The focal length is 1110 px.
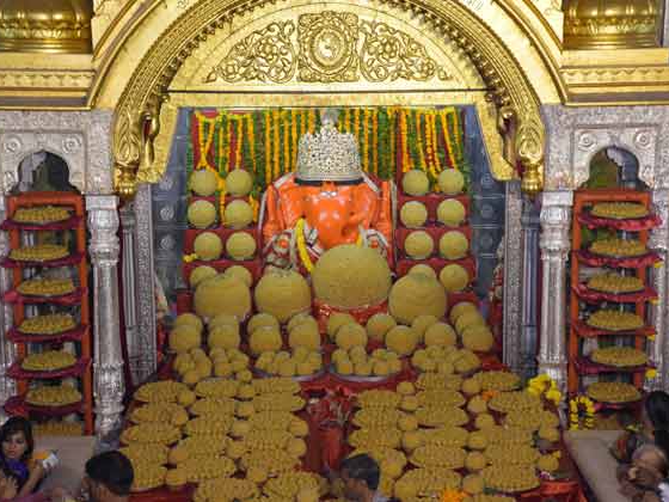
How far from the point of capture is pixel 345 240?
9046mm

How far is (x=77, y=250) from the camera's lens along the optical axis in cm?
808

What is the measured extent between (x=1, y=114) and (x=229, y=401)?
2466 millimetres

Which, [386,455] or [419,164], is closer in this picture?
[386,455]

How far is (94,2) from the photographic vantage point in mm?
7399

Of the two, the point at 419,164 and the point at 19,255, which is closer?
the point at 19,255

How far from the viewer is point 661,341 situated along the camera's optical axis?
791cm

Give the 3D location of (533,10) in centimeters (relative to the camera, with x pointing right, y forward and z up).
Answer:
(135, 749, 163)

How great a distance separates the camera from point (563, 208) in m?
7.69

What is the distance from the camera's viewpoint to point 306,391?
813cm

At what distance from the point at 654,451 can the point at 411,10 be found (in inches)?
149

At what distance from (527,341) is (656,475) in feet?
8.24

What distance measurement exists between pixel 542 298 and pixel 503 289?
0.99m

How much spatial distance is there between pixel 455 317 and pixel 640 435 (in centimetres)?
237

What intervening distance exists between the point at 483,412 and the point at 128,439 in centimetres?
237

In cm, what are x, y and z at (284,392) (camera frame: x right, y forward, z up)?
(-35, 782, -100)

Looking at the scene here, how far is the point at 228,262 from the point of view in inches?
356

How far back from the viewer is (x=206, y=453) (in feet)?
22.9

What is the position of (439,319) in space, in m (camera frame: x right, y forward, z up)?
(0.84, 8.95, -0.55)

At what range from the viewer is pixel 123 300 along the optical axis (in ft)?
27.6
